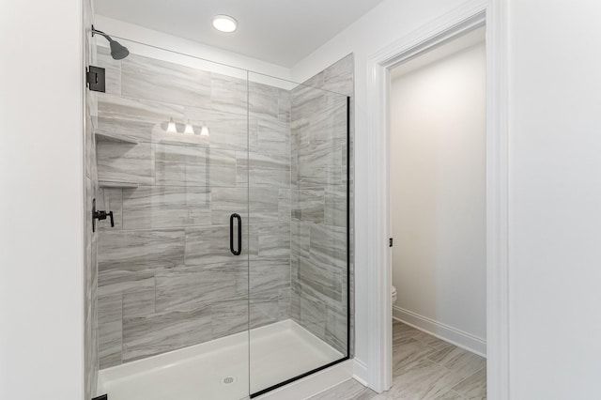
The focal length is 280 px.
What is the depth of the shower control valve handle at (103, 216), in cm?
136.2
